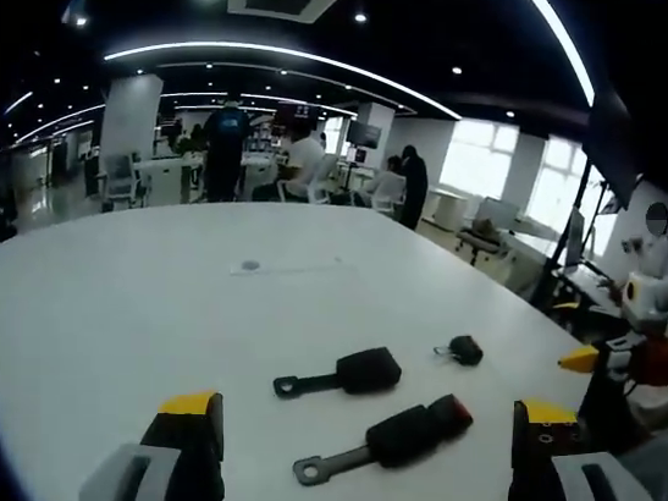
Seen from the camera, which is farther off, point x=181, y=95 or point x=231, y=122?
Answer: Point x=181, y=95.
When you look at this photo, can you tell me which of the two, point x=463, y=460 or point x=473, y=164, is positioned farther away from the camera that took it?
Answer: Point x=473, y=164.
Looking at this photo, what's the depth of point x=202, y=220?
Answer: 0.75 metres.
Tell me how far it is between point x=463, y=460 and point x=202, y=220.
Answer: 0.86 metres.
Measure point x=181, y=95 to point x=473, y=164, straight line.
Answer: 6.80 metres.
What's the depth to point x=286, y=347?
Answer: 0.34 metres.
